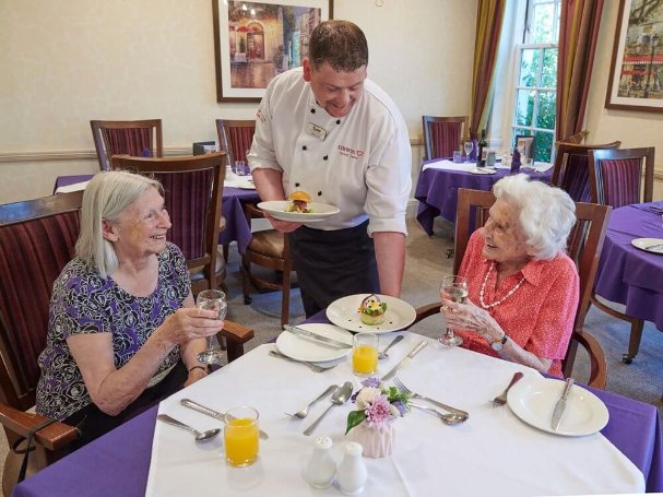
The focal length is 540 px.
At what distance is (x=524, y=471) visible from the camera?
95cm

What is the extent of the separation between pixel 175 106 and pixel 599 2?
137 inches

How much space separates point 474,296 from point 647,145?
3.29m

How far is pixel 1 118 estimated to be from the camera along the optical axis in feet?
13.0

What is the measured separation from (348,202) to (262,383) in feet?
2.86

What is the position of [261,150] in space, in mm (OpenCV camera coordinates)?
(-276, -388, 2111)

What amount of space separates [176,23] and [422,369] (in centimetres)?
393

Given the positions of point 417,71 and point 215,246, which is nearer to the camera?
point 215,246

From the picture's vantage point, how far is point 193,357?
1613 mm

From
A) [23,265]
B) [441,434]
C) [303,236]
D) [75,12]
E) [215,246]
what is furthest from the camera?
[75,12]

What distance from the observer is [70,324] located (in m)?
1.32

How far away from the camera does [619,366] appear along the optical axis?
9.18 ft

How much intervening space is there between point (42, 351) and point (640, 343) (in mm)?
2987

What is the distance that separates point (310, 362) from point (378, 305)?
1.00ft

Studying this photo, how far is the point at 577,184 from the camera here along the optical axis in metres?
3.55

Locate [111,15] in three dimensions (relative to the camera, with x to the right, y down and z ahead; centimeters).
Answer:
(-167, -177, 408)

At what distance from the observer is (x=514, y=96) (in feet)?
18.3

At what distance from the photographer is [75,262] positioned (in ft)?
4.60

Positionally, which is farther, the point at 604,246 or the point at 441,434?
the point at 604,246

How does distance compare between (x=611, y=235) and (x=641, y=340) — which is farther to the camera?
(x=641, y=340)

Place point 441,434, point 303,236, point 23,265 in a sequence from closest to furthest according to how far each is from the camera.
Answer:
point 441,434 < point 23,265 < point 303,236

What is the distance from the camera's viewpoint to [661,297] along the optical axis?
200cm

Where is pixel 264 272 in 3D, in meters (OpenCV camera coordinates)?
(-0.51, 0.18, 4.09)
